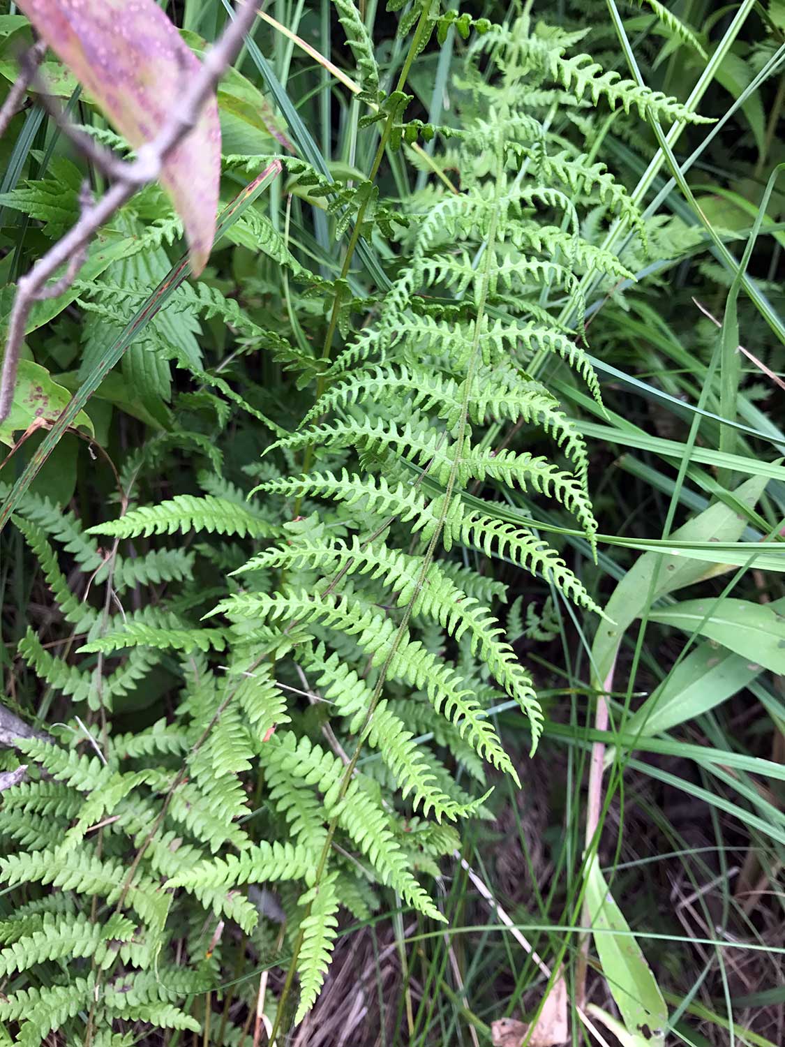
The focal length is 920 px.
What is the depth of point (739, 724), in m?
0.569
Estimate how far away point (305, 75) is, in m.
0.541
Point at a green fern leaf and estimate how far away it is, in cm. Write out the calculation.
Location: (185, 519)
Opposite edges: (87, 532), (267, 523)
Apparent size = sqrt((267 - 87)**2 + (532 - 523)**2) = 180 px
Actual size ~ 7.6 cm
Distance = focal length * actual size / apparent size = 920 * 7.6 / 180 = 38.8 cm
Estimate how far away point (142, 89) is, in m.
0.239
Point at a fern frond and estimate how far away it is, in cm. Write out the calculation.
Location: (455, 523)
Opposite edges: (273, 479), (600, 611)
Apparent size = sqrt((600 - 273)**2 + (611 - 479)**2) = 353 px
Actual size ~ 14.2 cm
Distance = focal length * actual size / apparent size = 920 * 14.2 / 353 = 37.0 cm
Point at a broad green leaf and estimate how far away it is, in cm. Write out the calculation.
Location: (668, 571)
Opposite edges: (592, 657), (762, 477)
Apparent size = sqrt((762 - 592)**2 + (657 - 477)**2) = 248 px
Actual size ~ 12.2 cm
Distance = focal length * actual size / apparent size = 920 * 12.2 / 248 = 45.3 cm
